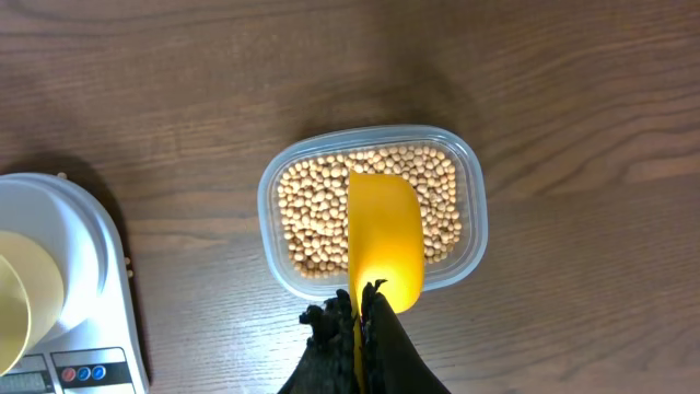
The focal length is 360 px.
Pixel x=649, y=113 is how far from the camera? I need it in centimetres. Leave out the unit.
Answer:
31.6
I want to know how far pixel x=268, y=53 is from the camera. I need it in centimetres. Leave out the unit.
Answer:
31.4
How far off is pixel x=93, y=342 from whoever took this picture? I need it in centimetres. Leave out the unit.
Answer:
31.6
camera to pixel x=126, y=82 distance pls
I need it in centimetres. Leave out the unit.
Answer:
31.7
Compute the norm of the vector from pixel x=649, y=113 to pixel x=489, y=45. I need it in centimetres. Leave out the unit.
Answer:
15.7
